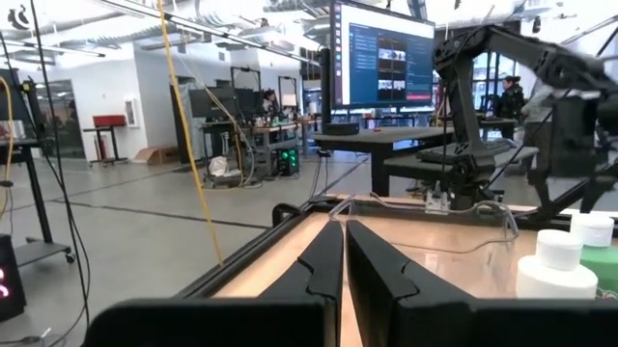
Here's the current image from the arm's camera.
hand-frame displacement to the white bottle located at 552,276	Right 0.172 m, down 0.095 m and forward 0.099 m.
